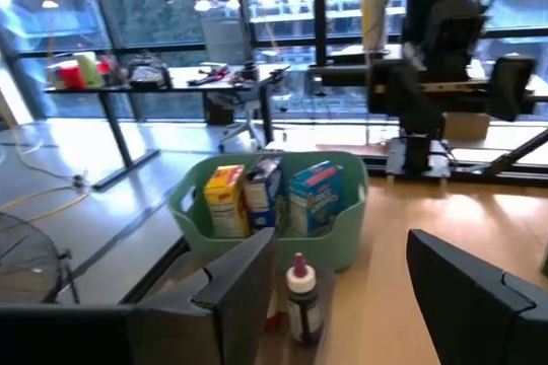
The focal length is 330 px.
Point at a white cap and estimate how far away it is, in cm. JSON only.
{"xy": [299, 284], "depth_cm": 33.2}
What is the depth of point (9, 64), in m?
3.918
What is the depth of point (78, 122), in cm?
406.4
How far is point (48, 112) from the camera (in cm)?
415.9
